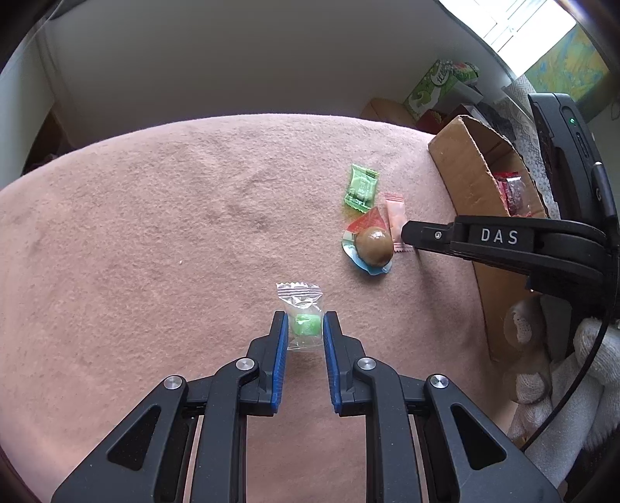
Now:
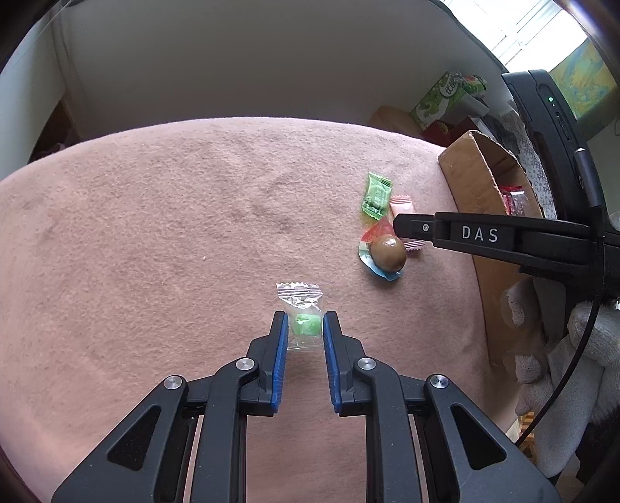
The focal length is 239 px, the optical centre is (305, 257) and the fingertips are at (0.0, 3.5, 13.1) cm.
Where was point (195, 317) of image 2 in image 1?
[174, 322]
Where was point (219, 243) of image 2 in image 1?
[195, 246]
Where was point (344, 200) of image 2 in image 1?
[325, 194]
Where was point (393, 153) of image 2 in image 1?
[378, 143]
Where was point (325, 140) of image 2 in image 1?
[305, 133]
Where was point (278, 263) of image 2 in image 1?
[255, 264]
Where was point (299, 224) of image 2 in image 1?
[276, 222]
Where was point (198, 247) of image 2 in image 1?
[175, 251]
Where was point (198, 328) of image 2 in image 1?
[177, 333]
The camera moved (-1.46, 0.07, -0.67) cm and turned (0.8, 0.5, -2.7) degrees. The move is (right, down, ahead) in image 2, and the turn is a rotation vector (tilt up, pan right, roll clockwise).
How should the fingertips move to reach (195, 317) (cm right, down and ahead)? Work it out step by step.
In image 1: (174, 322)
Lens distortion: too large to triangulate
Depth ≈ 12.2 cm
Right of the camera ≈ -6.2 cm
Down from the camera ≈ 3.4 cm
Offset = (right, down, depth) - fingertips = (-6.2, 3.4, 12.2) - (0.0, 3.5, 13.1) = (-6.2, -0.1, -0.9) cm
Between the fingers? no
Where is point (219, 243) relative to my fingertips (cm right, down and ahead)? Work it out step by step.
In image 1: (195, 246)
Lens distortion: too large to triangulate
Depth ≈ 13.9 cm
Right of the camera ≈ -5.2 cm
Down from the camera ≈ -0.8 cm
Offset = (right, down, depth) - fingertips = (-5.2, -0.8, 13.9) - (0.0, 3.5, 13.1) = (-5.2, -4.3, 0.8) cm
Between the fingers? no
